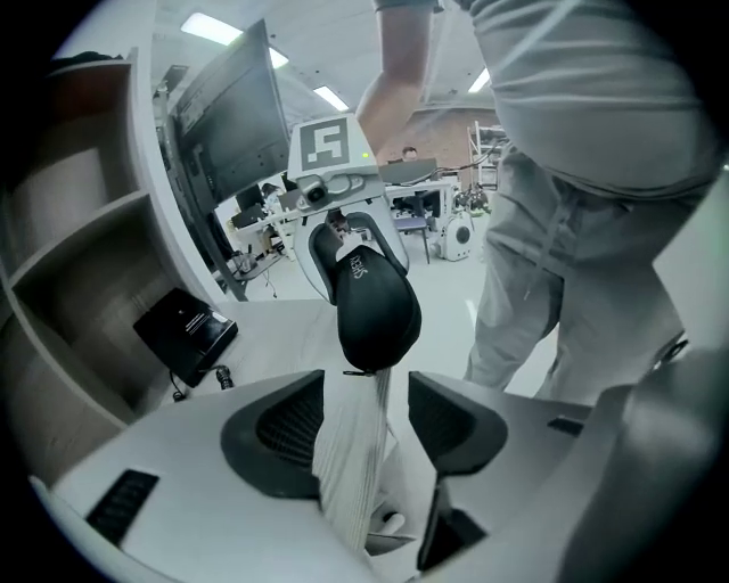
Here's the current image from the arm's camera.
[request] Quick one: depth of the spot at pixel (278, 313)?
[reply] 27.3 cm
[request] depth of the spot at pixel (496, 419)
[reply] 4.9 cm
[request] Say the depth of the spot at pixel (232, 239).
[reply] 264.3 cm
